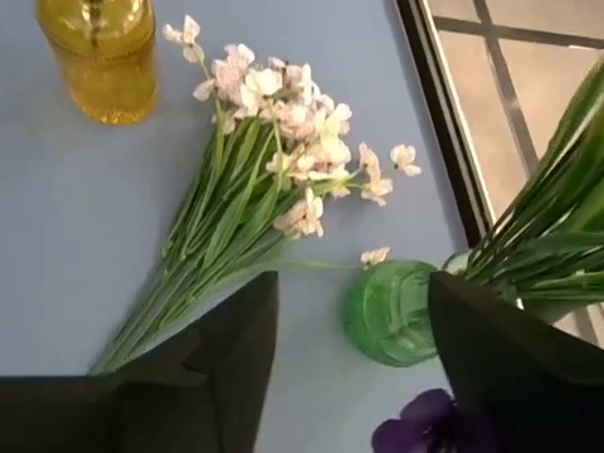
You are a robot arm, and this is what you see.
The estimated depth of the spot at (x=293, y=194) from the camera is 31 centimetres.
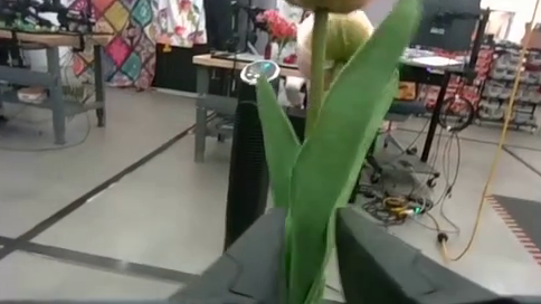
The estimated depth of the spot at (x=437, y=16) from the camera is 271 centimetres.
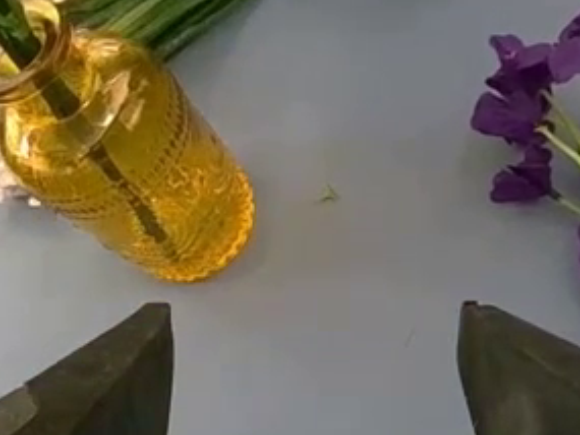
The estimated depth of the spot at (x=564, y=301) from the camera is 24 centimetres.
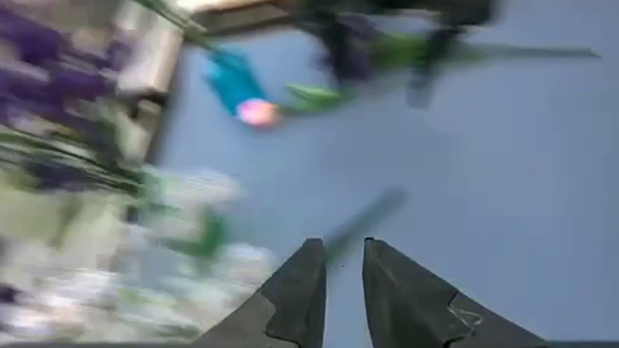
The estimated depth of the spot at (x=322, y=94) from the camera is 59 centimetres.
